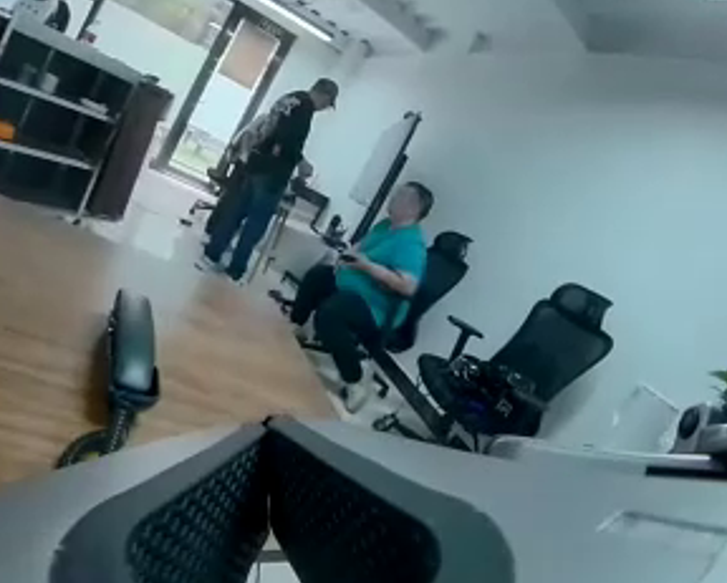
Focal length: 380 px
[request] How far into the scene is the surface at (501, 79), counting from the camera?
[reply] Around 2.630 metres.
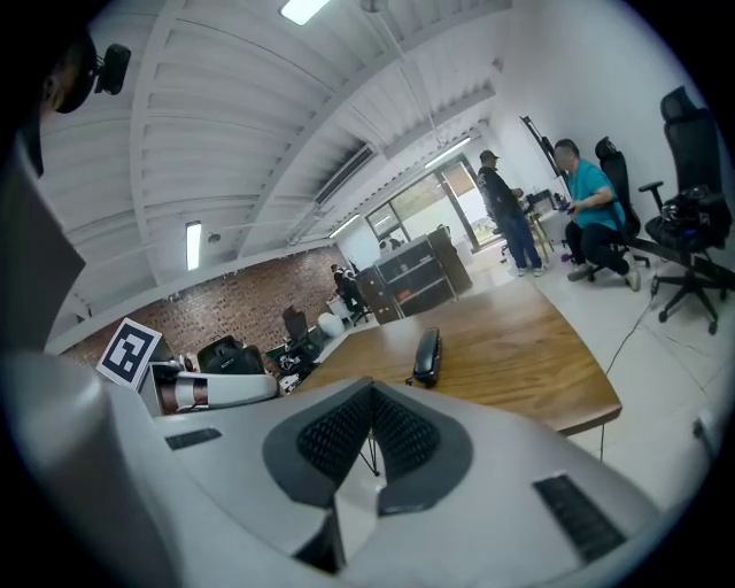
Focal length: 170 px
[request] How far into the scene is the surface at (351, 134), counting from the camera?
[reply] Around 1.925 metres.
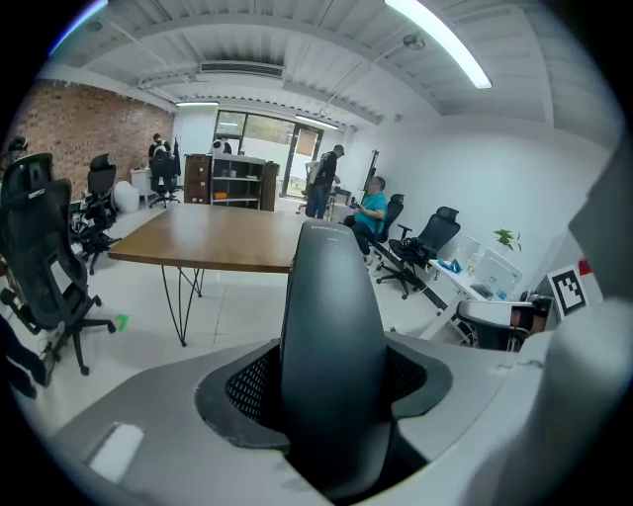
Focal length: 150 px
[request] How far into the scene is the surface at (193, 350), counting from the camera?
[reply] Around 0.630 metres.
